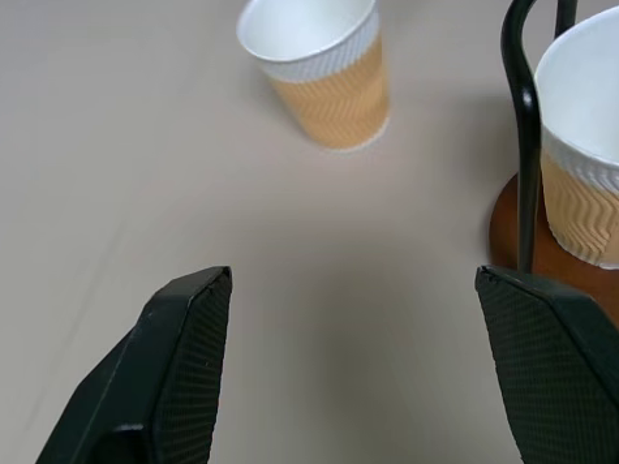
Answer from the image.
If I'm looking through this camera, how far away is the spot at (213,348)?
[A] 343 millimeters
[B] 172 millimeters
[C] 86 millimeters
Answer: [C]
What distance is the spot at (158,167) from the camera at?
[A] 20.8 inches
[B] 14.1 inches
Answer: [B]
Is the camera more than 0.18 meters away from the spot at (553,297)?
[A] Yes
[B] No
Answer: [B]
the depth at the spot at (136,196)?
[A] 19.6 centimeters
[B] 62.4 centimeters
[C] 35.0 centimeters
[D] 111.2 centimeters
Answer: [C]
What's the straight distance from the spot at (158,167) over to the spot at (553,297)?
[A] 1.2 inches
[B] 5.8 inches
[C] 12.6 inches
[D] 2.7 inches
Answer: [C]
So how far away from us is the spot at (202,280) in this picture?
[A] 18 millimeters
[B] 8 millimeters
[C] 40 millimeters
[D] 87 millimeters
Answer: [D]
